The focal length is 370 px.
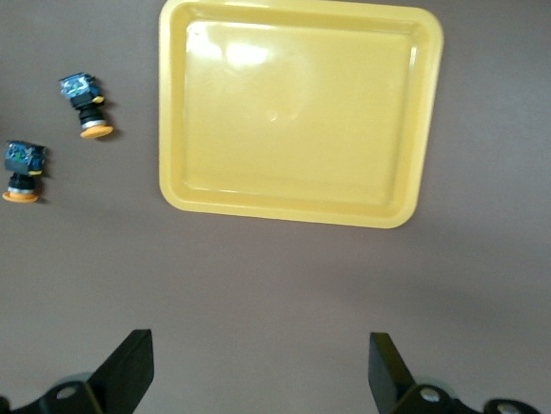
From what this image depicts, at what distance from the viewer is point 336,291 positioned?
531 mm

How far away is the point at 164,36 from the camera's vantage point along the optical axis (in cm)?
44.2

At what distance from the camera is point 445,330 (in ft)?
1.741

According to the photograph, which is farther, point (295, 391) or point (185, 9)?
point (295, 391)

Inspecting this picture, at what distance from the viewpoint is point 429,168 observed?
0.480 meters

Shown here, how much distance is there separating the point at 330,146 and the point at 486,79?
21.1 cm

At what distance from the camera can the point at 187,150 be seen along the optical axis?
50.2 cm

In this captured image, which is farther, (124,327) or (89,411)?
(124,327)

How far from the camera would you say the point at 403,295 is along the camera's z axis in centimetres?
52.4

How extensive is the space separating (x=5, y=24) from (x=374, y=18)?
46.9 cm

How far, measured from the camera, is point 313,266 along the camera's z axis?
52.5 cm

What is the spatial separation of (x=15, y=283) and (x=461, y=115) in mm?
685

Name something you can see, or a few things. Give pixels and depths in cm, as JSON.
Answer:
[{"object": "yellow tray", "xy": [291, 110], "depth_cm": 47.9}]

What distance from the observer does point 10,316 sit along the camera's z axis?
1.922 ft

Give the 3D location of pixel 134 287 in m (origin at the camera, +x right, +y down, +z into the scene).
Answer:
(-0.210, 0.121, 0.557)

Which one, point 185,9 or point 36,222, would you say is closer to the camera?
point 185,9

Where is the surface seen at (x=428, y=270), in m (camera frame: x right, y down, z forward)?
(0.217, 0.090, 0.512)

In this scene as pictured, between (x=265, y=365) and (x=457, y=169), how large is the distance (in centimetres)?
40.2
